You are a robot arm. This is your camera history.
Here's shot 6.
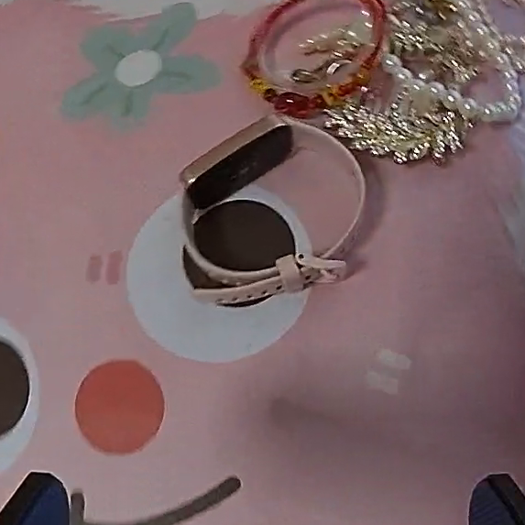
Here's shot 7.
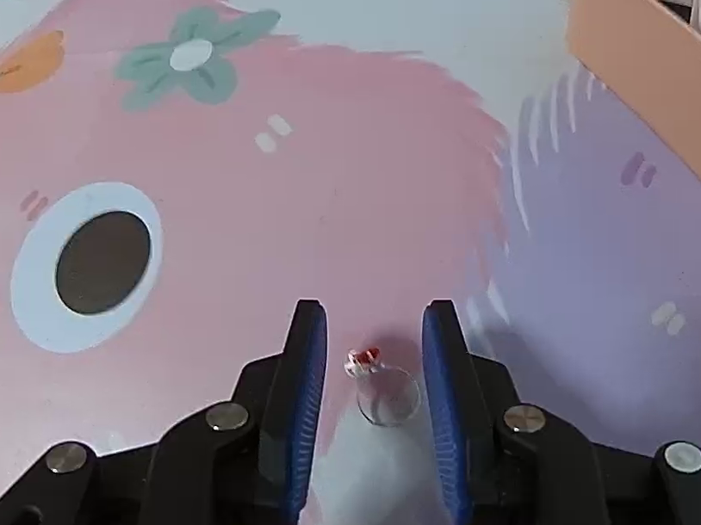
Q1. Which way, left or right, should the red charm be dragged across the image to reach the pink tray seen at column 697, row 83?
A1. right

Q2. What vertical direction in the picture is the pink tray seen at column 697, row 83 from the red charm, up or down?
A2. up

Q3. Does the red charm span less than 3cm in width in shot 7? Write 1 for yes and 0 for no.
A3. 1

